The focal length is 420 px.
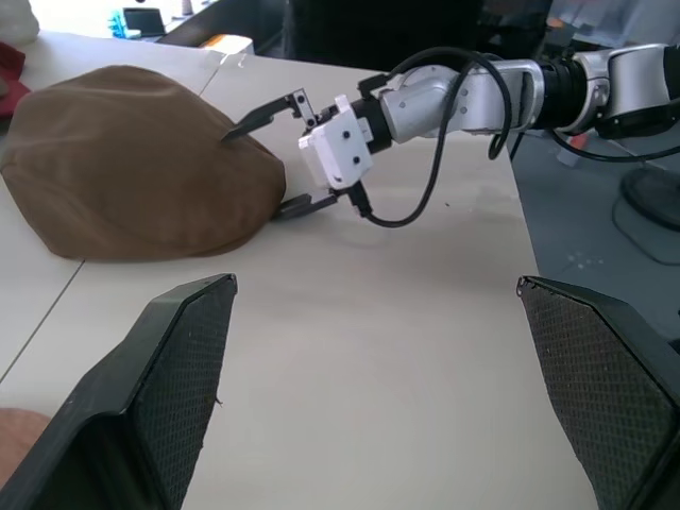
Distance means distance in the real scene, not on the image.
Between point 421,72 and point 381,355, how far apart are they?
23.1cm

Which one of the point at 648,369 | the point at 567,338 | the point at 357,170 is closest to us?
the point at 648,369

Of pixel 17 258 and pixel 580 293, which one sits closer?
pixel 580 293

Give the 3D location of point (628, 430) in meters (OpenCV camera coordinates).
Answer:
(0.046, 0.027, 0.065)

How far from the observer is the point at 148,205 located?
13.33 inches

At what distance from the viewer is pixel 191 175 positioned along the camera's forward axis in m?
0.352

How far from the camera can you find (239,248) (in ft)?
1.246

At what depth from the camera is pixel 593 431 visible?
74 millimetres

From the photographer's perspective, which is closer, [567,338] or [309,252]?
[567,338]

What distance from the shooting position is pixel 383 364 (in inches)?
12.21

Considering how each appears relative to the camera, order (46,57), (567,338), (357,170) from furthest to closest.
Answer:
(46,57)
(357,170)
(567,338)

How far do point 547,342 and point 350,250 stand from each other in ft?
0.986

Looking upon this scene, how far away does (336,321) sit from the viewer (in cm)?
33.5

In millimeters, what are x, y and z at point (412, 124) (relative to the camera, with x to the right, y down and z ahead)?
(62, -111, 348)

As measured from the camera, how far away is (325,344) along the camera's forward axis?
1.047 ft

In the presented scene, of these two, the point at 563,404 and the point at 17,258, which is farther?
the point at 17,258

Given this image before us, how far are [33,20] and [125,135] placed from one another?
0.473 metres

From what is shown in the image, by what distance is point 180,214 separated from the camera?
34.7 centimetres

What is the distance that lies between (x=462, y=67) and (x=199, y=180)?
24.4 centimetres

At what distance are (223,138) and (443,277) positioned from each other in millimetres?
231

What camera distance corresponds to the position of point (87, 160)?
1.077 ft

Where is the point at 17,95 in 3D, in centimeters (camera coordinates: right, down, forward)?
(-37.8, -19.4, 49.3)

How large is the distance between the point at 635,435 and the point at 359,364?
0.829 feet
